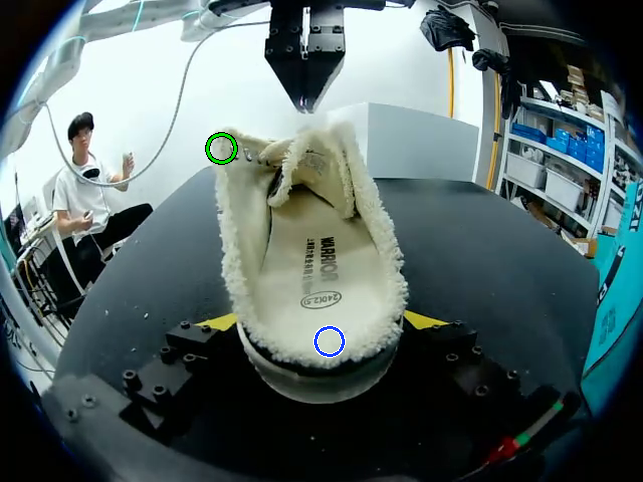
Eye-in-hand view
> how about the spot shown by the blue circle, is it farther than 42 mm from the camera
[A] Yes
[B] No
A
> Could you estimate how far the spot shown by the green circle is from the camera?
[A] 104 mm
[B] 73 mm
A
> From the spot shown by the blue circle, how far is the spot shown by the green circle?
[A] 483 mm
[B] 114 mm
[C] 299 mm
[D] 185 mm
B
